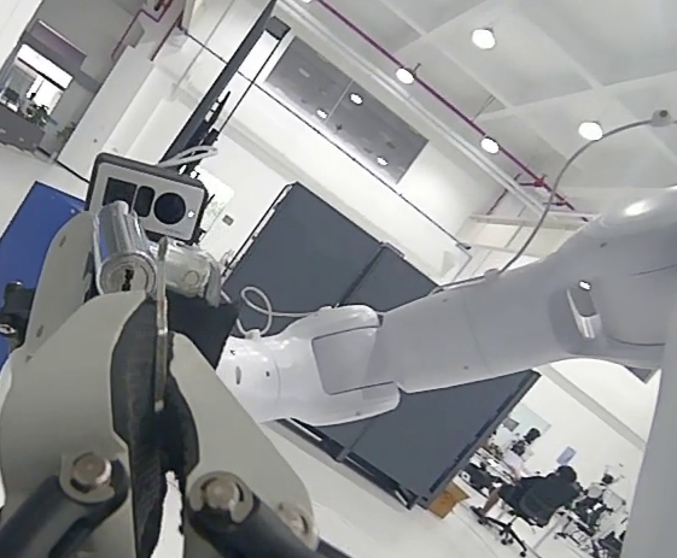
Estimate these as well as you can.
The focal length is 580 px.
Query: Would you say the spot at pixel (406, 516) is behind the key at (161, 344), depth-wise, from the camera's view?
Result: yes
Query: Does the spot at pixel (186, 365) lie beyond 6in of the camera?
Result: no
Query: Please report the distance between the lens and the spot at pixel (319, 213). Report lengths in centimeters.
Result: 398.8cm or so.
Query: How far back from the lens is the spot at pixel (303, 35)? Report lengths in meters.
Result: The camera is 7.393m from the spot at pixel (303, 35).
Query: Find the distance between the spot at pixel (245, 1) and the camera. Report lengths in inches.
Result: 294.1in or so.
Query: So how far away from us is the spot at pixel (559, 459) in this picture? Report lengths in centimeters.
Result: Around 660.3cm.
